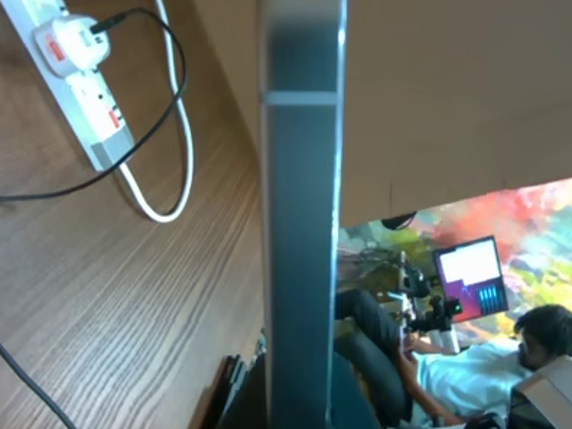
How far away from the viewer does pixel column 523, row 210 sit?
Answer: About 2.391m
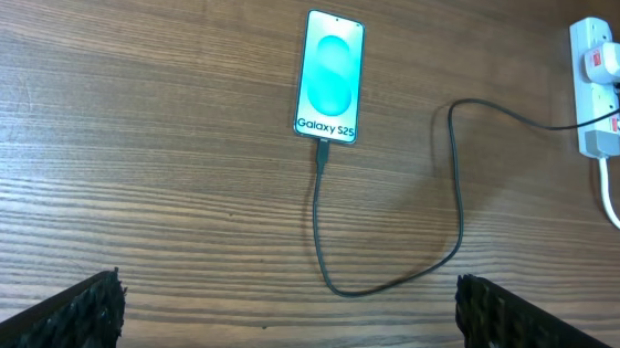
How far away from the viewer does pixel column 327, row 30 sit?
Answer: About 0.398m
